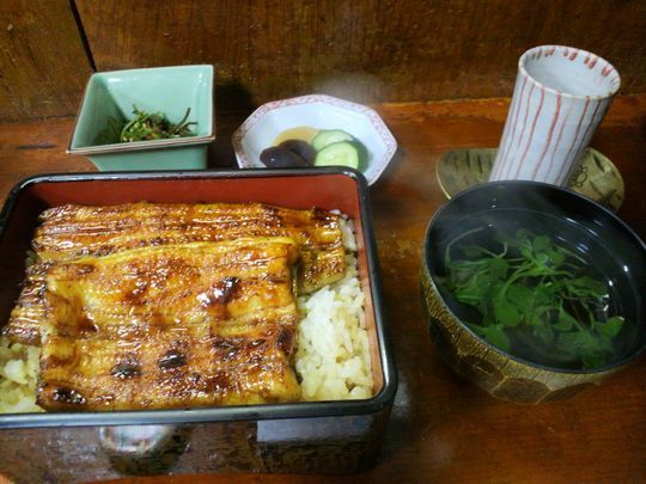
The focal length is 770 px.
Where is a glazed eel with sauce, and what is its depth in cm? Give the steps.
Position in the image: (172, 301)
Edge pixels: (5, 330), (342, 273)
Apparent size = sqrt((342 - 5)^2 + (330 - 273)^2) = 342 px
Real size: about 16.3 cm
Depth = focal length * real size / apparent size = 770 * 16.3 / 342 = 36.7 cm
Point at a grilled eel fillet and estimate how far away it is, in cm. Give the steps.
Position in the image: (166, 231)
Edge pixels: (37, 255), (339, 226)
Apparent size = sqrt((339 - 37)^2 + (255 - 226)^2) = 303 px
Real size: about 15.5 cm
Depth = focal length * real size / apparent size = 770 * 15.5 / 303 = 39.4 cm
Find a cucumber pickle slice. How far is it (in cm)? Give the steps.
Position in the image: (339, 155)
Edge pixels: (316, 157), (358, 154)
Apparent size = sqrt((358 - 316)^2 + (157 - 154)^2) = 42 px
Real size: about 2.5 cm
Depth = focal length * real size / apparent size = 770 * 2.5 / 42 = 45.8 cm
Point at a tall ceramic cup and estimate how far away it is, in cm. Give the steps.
Position in the image: (553, 114)
Edge pixels: (518, 178), (586, 51)
Apparent size = sqrt((586 - 518)^2 + (178 - 51)^2) = 144 px
Real size: about 7.6 cm
Depth = focal length * real size / apparent size = 770 * 7.6 / 144 = 40.6 cm
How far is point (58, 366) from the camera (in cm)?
34.1
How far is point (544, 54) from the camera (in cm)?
40.9
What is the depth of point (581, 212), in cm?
38.3
